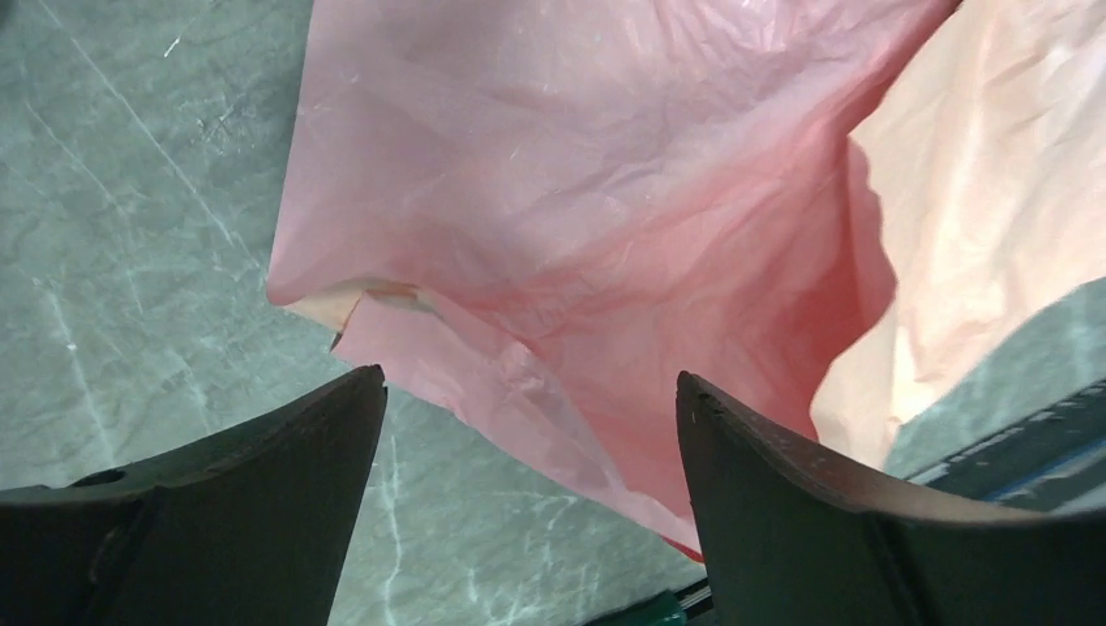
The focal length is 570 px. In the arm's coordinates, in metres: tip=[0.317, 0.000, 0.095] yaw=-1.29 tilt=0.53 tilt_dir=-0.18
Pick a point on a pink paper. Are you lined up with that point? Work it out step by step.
Pink paper: pixel (578, 211)
Going straight down, the gripper lands at: (482, 275)
Error right in the image ≈ 0.040 m
Error up in the image ≈ 0.023 m
Image right, in the arm's axes = (cos(yaw), sin(yaw)) = (cos(-1.29), sin(-1.29)) = (0.277, -0.961)
Image up, in the arm's axes = (-sin(yaw), cos(yaw)) = (0.961, 0.277)
Move = error right · image right + error up · image up = 0.040 · (0.277, -0.961) + 0.023 · (0.961, 0.277) = (0.033, -0.032) m
Target = tip + move = (0.317, 0.000) + (0.033, -0.032) = (0.350, -0.032) m
Distance to move = √(0.033² + (-0.032)²) = 0.046 m
Lined up (within 0.02 m)? 0.046 ≥ 0.02, so no
